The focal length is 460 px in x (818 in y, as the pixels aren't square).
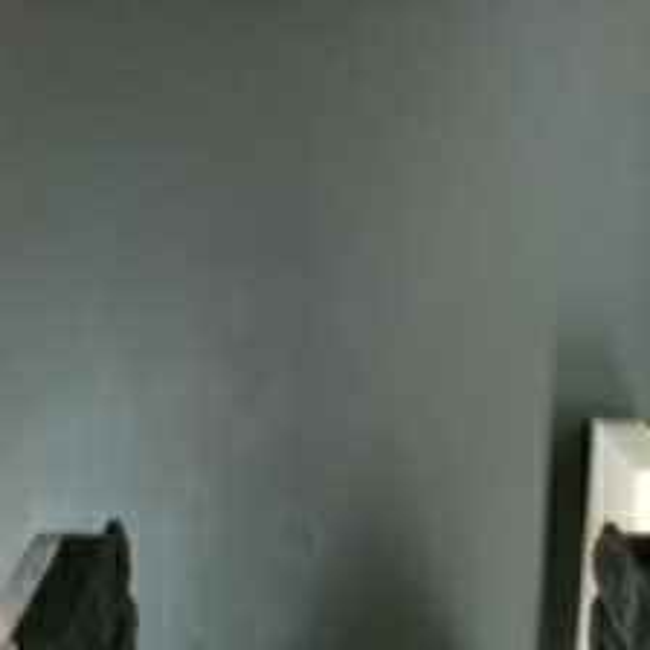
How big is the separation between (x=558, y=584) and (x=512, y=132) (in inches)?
4.60

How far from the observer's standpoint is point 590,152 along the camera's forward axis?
184 mm

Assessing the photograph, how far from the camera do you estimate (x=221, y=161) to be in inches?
7.20

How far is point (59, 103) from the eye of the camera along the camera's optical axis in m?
0.179

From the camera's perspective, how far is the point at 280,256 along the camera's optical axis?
187mm

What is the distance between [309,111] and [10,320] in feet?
0.433

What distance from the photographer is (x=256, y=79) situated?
0.179m

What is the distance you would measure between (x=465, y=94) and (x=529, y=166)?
3.1 centimetres

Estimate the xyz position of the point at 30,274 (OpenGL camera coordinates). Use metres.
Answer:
(-0.122, 0.010, -0.187)

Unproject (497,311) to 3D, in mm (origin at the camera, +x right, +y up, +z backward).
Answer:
(70, 2, -192)

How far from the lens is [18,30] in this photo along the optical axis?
0.576ft

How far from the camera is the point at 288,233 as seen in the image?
186 millimetres

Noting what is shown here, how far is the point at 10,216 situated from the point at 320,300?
0.126 meters

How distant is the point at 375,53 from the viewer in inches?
7.01

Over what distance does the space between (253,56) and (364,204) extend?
5.4 cm

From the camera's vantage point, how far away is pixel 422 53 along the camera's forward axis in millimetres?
178

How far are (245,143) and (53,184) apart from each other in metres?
0.077

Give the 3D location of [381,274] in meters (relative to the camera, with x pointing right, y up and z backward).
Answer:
(0.021, 0.011, -0.189)
